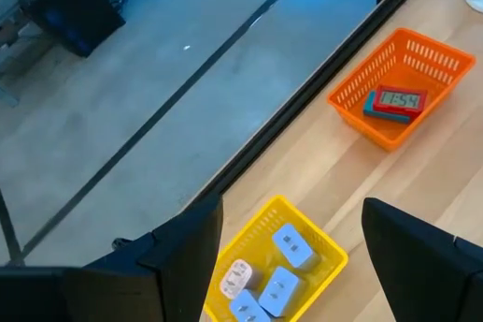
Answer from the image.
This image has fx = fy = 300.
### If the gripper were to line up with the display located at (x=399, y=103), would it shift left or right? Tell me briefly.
That's right.

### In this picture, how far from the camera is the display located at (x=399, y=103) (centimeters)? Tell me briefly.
It's about 39.6 centimetres away.

